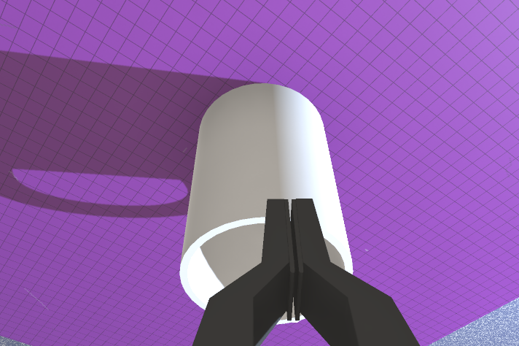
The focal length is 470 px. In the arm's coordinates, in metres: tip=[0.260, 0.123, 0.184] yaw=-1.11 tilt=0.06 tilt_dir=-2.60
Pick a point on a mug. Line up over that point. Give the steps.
Mug: at (248, 170)
Where the gripper would land: (273, 55)
Error right in the image ≈ -0.012 m
Error up in the image ≈ -0.016 m
Image right, in the arm's axes = (cos(yaw), sin(yaw)) = (cos(-1.11), sin(-1.11)) = (0.445, -0.896)
Image up, in the arm's axes = (-sin(yaw), cos(yaw)) = (0.896, 0.445)
Move = error right * image right + error up * image up = -0.012 * (0.445, -0.896) + (-0.016) * (0.896, 0.445) = (-0.020, 0.004) m
Goal = tip + move = (0.260, 0.123) + (-0.020, 0.004) = (0.240, 0.127) m
Distance to move = sqrt((-0.020)^2 + 0.004^2) = 0.02040 m
Lined up before the move (within 0.02 m)? 0.02040 >= 0.02, so no
